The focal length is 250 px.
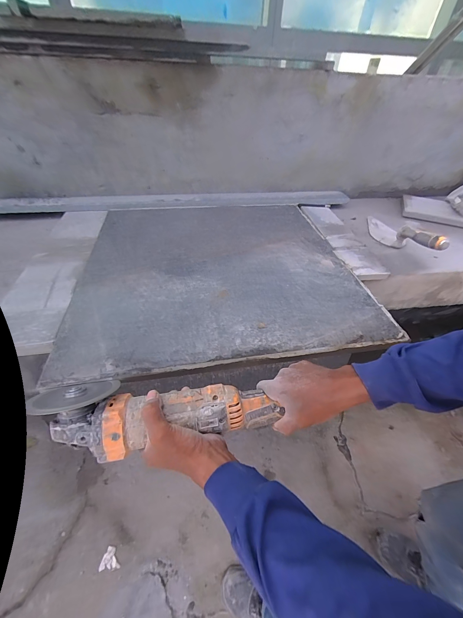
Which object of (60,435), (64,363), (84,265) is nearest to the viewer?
(60,435)

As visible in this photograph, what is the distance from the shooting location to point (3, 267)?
1.953 ft

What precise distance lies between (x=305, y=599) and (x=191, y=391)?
0.23 metres

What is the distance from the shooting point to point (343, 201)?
907 millimetres

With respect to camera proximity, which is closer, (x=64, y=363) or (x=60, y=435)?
(x=60, y=435)

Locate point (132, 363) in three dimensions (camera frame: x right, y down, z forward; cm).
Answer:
(-15.6, 8.5, 39.2)

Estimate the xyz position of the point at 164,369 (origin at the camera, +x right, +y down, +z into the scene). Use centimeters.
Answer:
(-10.4, 9.4, 38.6)

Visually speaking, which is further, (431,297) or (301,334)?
(431,297)

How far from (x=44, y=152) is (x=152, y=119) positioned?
0.33m

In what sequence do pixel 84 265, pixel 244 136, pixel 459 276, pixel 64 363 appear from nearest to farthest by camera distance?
pixel 64 363 < pixel 84 265 < pixel 459 276 < pixel 244 136

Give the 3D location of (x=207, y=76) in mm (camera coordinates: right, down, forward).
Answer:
(-66, -634, 682)

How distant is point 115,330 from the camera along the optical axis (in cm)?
43.4

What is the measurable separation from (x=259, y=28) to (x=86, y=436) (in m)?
2.59

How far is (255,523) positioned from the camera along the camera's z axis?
0.23 metres

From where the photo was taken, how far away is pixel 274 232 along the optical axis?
714 millimetres

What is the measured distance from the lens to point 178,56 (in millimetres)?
637

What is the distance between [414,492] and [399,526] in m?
0.15

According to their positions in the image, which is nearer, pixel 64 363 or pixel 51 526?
pixel 64 363

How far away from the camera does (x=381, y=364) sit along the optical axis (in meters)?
0.32

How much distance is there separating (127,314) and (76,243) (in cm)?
32.2

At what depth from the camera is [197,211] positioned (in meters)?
0.79

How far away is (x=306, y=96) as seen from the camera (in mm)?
756

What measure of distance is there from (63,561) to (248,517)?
975 mm
